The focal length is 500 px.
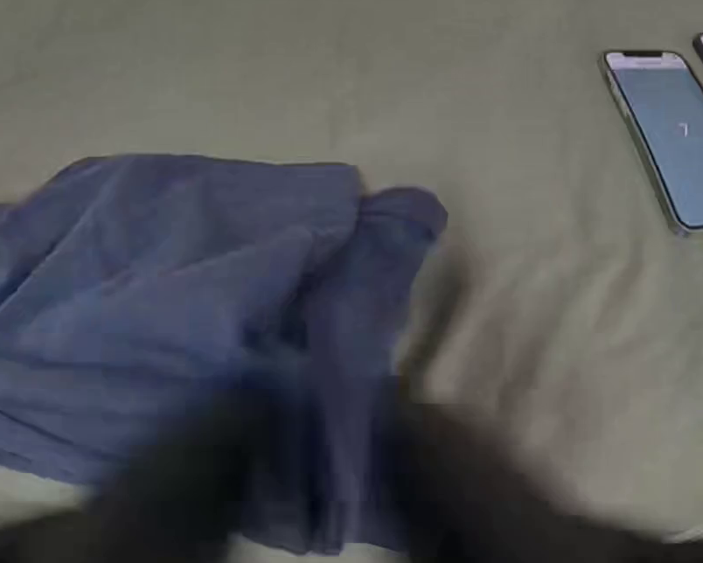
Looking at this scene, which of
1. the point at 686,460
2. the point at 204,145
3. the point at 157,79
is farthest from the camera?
the point at 157,79

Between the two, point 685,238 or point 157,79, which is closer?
point 685,238

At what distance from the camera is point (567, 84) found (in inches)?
10.71

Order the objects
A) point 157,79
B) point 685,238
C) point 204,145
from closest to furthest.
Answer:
1. point 685,238
2. point 204,145
3. point 157,79

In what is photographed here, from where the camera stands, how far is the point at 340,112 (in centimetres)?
27.0

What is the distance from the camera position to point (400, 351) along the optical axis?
209 millimetres

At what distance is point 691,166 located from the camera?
0.785 feet

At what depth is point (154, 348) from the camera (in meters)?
0.19

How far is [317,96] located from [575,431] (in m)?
0.22

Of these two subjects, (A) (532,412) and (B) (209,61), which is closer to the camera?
(A) (532,412)

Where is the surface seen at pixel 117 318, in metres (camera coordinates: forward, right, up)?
(0.192, -0.095, -0.019)

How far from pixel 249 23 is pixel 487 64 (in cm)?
17.1

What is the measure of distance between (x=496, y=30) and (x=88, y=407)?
0.32m

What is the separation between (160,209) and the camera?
0.693ft

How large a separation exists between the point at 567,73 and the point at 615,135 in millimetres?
54

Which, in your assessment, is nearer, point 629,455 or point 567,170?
point 629,455

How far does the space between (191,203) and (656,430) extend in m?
0.23

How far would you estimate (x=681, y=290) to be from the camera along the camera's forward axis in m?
0.21

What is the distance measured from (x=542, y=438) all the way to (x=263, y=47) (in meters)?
0.28

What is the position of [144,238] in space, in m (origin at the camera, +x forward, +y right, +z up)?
(0.205, -0.090, 0.016)

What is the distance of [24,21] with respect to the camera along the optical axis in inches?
13.59

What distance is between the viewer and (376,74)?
0.28 metres

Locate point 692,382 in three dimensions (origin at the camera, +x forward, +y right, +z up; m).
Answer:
(0.192, 0.152, -0.053)
